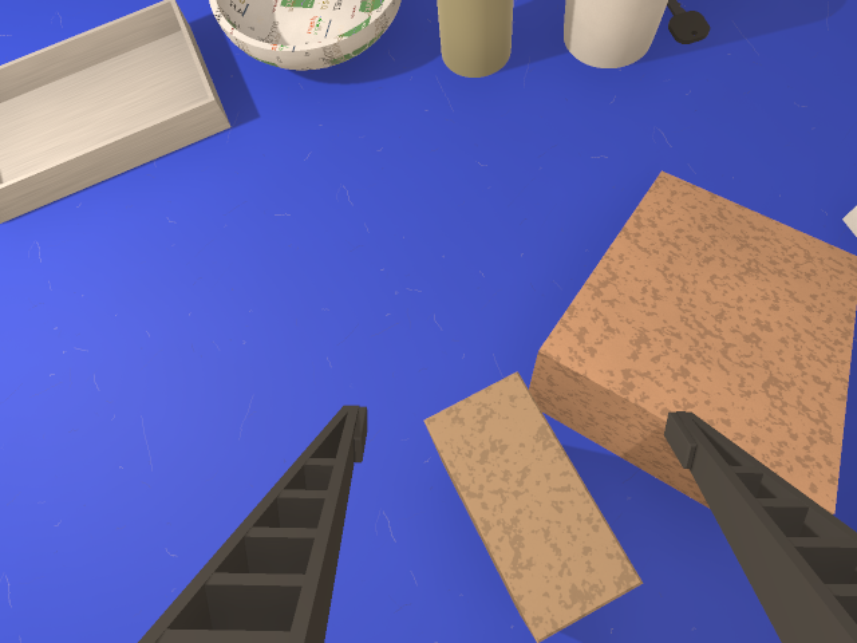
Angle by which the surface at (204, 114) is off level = 90 deg
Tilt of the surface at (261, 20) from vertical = 61 deg
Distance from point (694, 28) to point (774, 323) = 22 centimetres
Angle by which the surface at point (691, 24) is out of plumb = 89 deg
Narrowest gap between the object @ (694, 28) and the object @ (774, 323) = 10 centimetres
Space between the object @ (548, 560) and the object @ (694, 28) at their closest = 28 centimetres
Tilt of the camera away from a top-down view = 22 deg
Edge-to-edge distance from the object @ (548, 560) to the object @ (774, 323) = 2 centimetres
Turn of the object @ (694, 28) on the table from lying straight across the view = 73 deg
